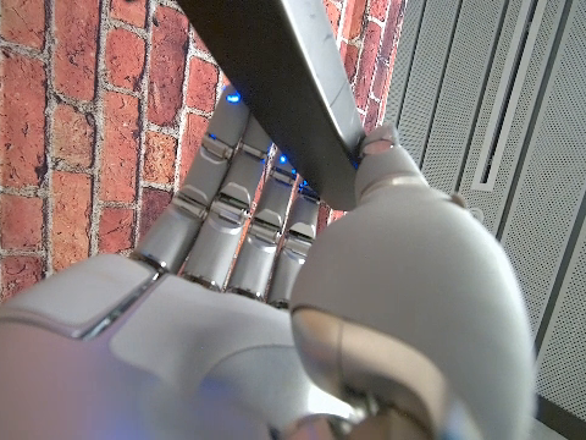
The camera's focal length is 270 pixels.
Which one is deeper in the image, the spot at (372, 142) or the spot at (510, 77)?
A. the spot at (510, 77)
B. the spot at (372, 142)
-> A
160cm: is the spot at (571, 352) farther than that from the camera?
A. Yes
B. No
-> B
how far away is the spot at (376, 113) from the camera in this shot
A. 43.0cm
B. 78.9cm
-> B
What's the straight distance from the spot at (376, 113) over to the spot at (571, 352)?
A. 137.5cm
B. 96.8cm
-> B
